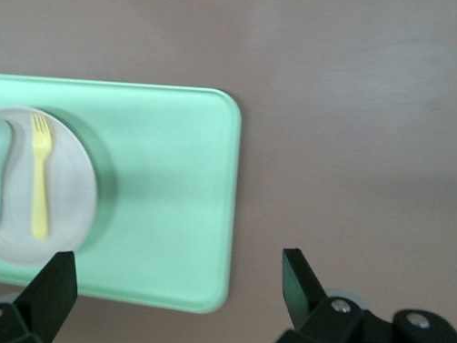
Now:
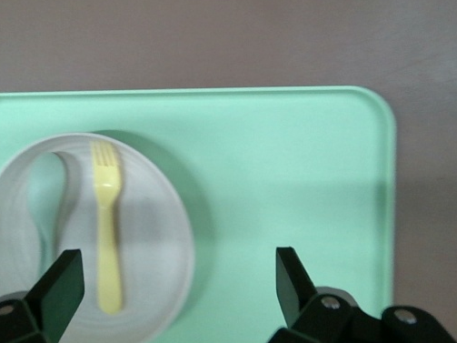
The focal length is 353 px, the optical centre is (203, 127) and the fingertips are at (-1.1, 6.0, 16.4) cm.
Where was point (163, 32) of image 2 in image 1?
[90, 37]
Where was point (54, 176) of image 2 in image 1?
[4, 137]
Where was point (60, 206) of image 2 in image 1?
[7, 159]
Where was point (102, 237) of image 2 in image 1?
[36, 184]
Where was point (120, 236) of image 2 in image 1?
[49, 184]
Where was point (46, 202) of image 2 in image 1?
out of view
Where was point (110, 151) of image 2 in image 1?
[45, 122]
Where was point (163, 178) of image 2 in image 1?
[79, 144]
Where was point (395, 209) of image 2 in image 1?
[237, 183]
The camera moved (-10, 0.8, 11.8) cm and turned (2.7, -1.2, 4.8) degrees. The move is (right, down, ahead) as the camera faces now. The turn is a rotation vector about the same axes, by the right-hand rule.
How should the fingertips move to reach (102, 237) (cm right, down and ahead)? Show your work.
Match in image 1: (36, 184)
Lens distortion: small
Without the rotation = (36, 184) rotated by (-2.7, 1.2, -4.8) degrees = (49, 214)
Disparity in x = 49 - 102 = -53 px
Pixels from centre = 49 - 203 = -154 px
Depth = (focal length * move right - pixels from centre * move ahead) / disparity = (353 * (-10) - (-154) * 11.8) / (-53) = (-3530 - (-1817.2)) / (-53) = -1712.8 / (-53) = 32.3 cm
Right of the camera = (x - centre x) * depth / focal length = (102 - 203) * 32.3 / 353 = -9.2 cm
Down from the camera = (y - centre y) * depth / focal length = (237 - 127) * 32.3 / 353 = 10.1 cm
From the fingertips = (right, down, depth) - fingertips = (-9.2, 10.1, 32.3) - (-1.1, 6.0, 16.4) = (-8.1, 4.1, 15.9) cm
If I closed now, would that point be between the fingertips? no
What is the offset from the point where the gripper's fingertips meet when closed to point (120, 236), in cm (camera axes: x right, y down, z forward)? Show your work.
Match in image 1: (49, 184)
Lens distortion: small
Without the rotation = (49, 184) rotated by (-2.7, 1.2, -4.8) degrees = (62, 213)
Disparity in x = 62 - 120 = -58 px
Pixels from centre = 62 - 203 = -141 px
Depth = (focal length * move right - pixels from centre * move ahead) / disparity = (353 * (-10) - (-141) * 11.8) / (-58) = (-3530 - (-1663.8)) / (-58) = -1866.2 / (-58) = 32.2 cm
Right of the camera = (x - centre x) * depth / focal length = (120 - 203) * 32.2 / 353 = -7.6 cm
Down from the camera = (y - centre y) * depth / focal length = (236 - 127) * 32.2 / 353 = 9.9 cm
From the fingertips = (right, down, depth) - fingertips = (-7.6, 9.9, 32.2) - (-1.1, 6.0, 16.4) = (-6.5, 3.9, 15.8) cm
If I closed now, would that point be between the fingertips? no
